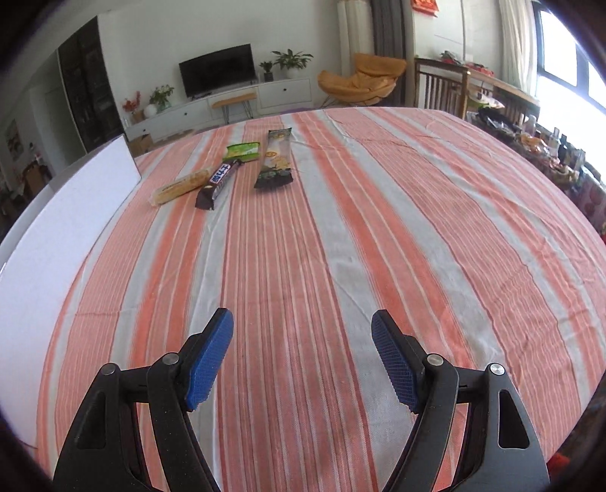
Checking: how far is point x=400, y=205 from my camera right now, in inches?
8.8 in
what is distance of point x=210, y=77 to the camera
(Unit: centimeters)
205.8 cm
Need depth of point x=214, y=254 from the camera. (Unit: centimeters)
20.2 cm
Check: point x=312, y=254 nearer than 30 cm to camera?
yes
